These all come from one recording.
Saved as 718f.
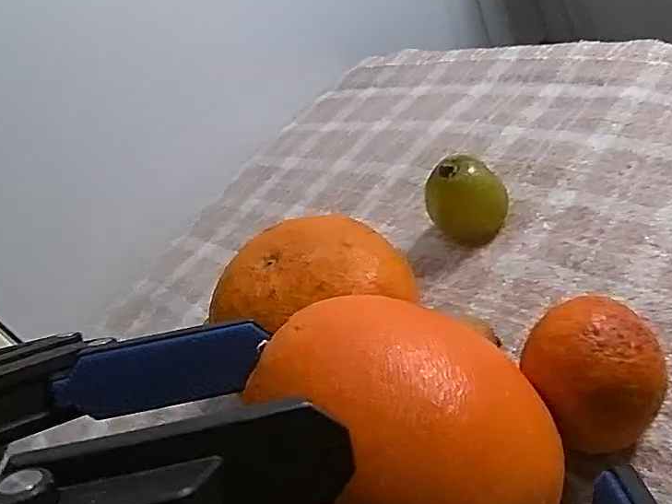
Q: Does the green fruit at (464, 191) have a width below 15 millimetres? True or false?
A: false
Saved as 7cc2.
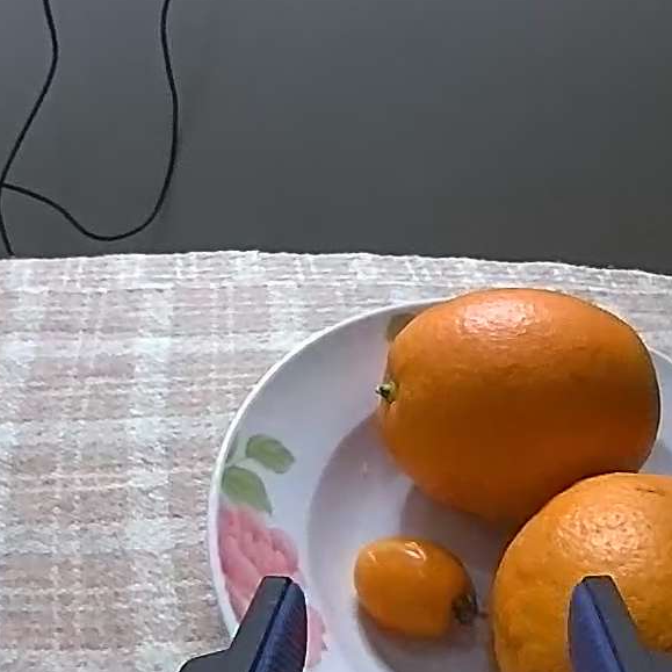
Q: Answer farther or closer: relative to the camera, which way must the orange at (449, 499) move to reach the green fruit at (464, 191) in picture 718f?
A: farther
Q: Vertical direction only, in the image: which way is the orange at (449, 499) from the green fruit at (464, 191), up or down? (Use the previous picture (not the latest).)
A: down
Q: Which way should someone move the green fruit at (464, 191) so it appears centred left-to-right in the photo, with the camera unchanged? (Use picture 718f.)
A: left
